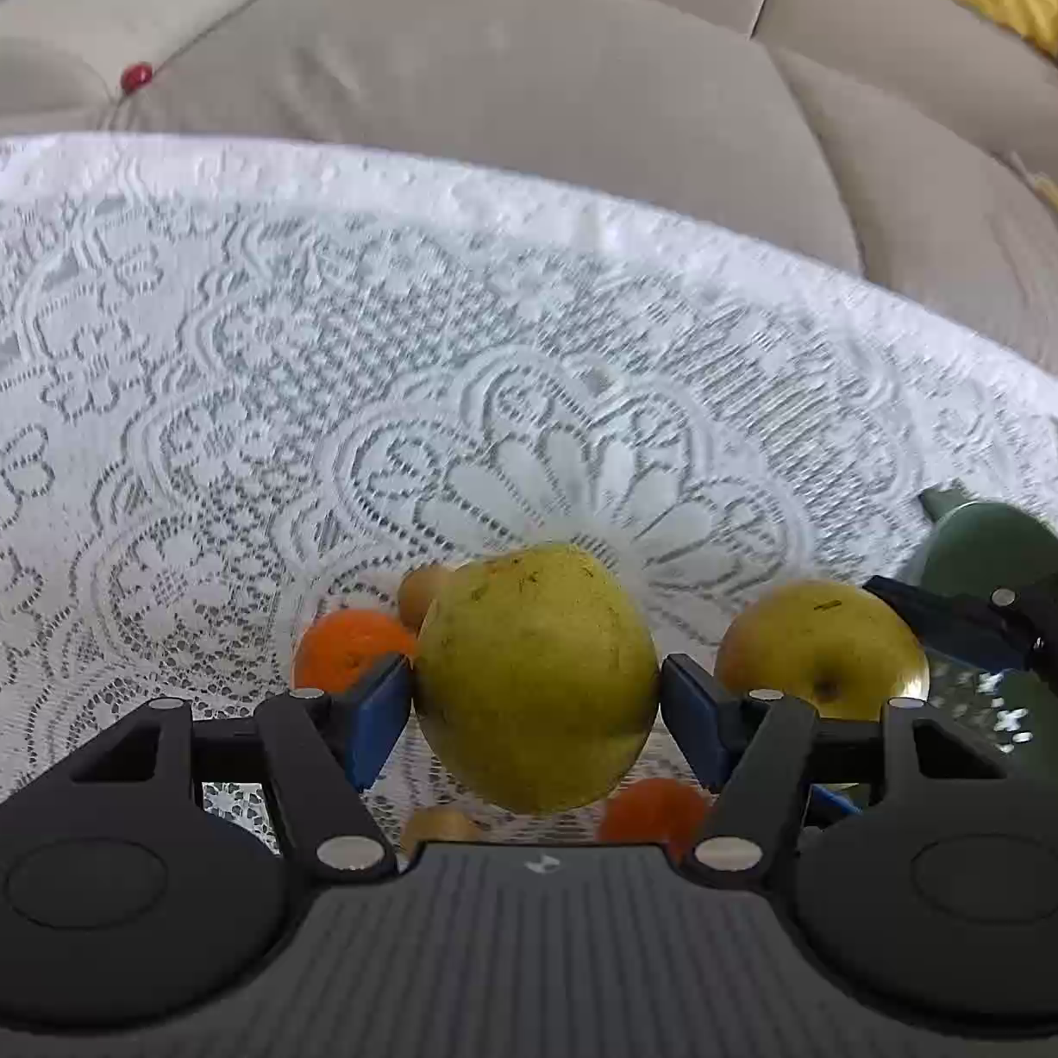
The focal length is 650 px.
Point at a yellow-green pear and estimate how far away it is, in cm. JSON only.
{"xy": [536, 679], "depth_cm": 12.9}
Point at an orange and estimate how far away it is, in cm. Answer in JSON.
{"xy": [345, 649], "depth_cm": 20.6}
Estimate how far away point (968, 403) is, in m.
0.423
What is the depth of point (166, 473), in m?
0.254
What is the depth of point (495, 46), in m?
0.510
